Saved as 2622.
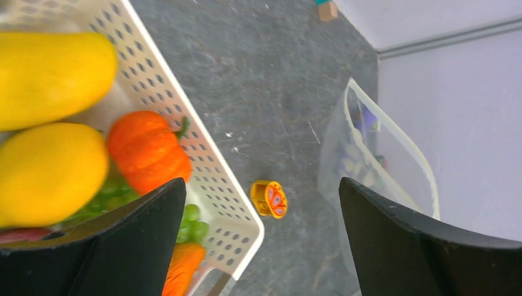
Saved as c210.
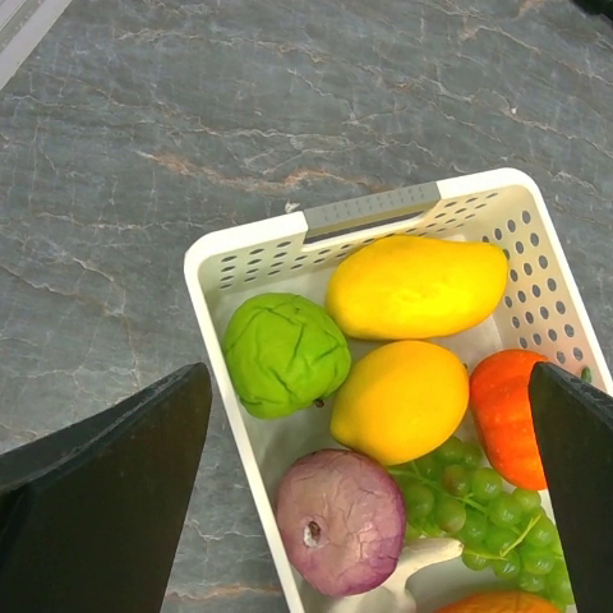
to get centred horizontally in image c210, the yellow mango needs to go left.
